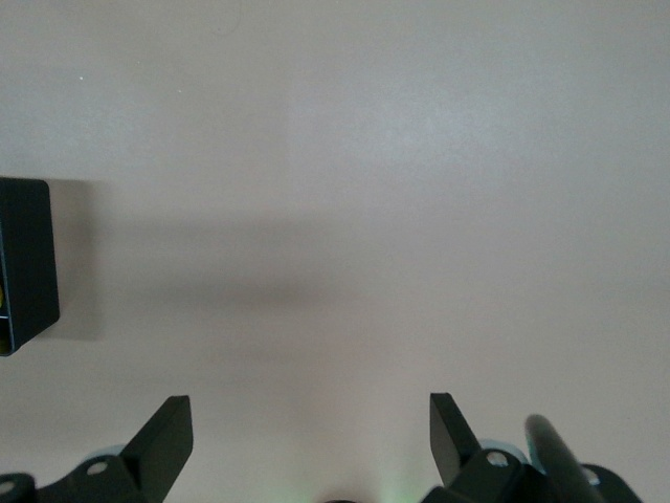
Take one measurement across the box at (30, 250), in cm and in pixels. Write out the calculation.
Real size ≈ 22.5 cm
Opposite edges: (30, 179), (30, 340)
Size in the image = 340 - 179 = 161 px
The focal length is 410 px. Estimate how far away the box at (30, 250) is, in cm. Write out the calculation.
Depth = focal length * real size / size in the image = 410 * 22.5 / 161 = 57.3 cm
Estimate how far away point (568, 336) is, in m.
0.614
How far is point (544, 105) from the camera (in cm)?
54.8
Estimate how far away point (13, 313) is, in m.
0.529
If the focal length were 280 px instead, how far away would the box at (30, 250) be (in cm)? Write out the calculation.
Depth = focal length * real size / size in the image = 280 * 22.5 / 161 = 39.1 cm
